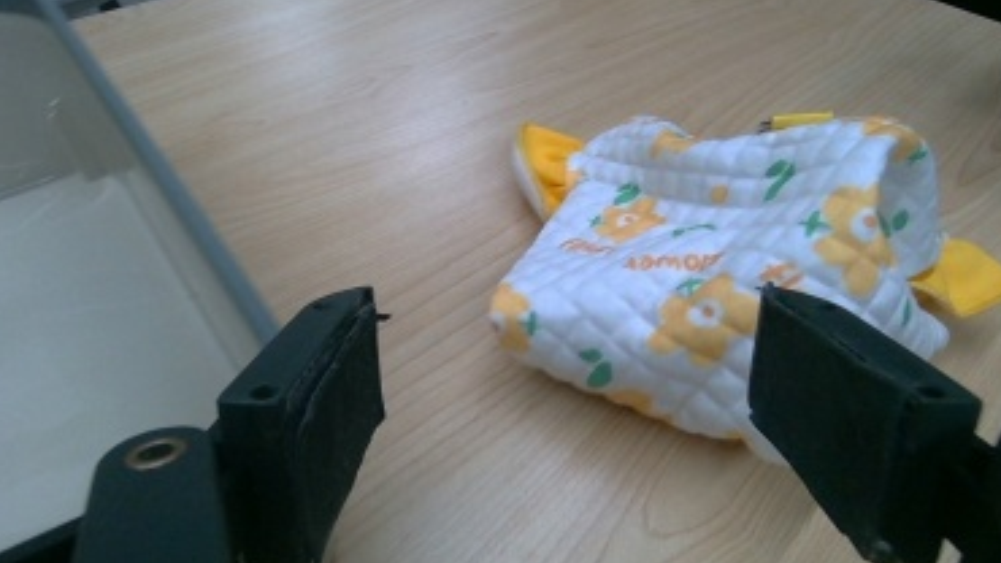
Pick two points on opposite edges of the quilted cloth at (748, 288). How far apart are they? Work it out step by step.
Real size ≈ 12.2 cm
Opposite edges: (499, 285), (910, 290)
Size in pixels = √((910 - 499)² + (290 - 285)²) = 411 px
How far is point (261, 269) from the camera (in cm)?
25.2
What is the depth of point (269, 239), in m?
0.26
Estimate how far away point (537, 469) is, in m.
0.20
